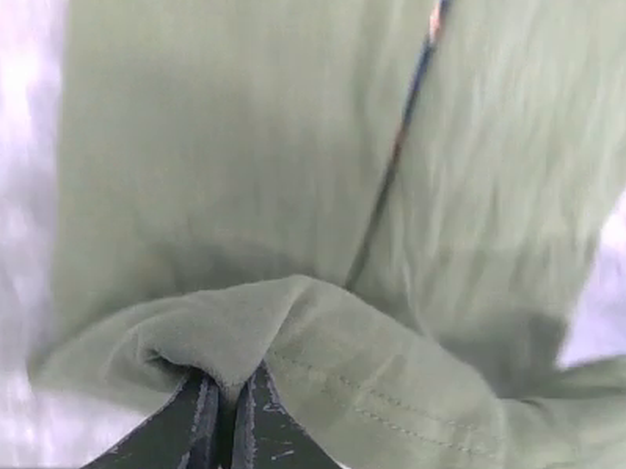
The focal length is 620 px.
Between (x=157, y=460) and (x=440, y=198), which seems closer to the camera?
(x=157, y=460)

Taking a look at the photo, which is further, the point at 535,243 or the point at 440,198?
the point at 535,243

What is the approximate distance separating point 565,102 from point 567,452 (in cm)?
14.5

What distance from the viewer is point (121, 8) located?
0.187 metres

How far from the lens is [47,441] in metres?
0.224

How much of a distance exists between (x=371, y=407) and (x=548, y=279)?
16.2 centimetres

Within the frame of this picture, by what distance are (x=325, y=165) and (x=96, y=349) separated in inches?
4.20

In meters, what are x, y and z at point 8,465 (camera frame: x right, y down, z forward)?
(-0.118, 0.089, 0.220)

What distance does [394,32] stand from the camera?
0.753 ft

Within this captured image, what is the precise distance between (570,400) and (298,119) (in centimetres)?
14.4

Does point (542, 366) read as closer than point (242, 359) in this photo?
No

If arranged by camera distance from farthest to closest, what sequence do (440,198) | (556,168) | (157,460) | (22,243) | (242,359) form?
1. (556,168)
2. (440,198)
3. (22,243)
4. (242,359)
5. (157,460)

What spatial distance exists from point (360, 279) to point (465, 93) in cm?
8.4

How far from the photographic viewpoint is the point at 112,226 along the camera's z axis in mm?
208

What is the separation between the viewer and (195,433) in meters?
0.091

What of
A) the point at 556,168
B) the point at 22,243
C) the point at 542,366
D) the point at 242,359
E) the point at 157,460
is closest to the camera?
the point at 157,460

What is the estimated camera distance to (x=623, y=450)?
0.223 meters

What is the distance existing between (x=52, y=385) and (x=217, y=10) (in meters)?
0.143

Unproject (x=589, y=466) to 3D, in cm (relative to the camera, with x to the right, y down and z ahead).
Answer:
(10.1, 8.5, 22.5)

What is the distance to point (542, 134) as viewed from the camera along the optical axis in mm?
276

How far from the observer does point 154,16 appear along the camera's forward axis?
192 millimetres

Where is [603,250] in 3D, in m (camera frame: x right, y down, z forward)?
(0.145, 0.009, 0.321)

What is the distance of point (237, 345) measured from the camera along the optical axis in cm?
13.3
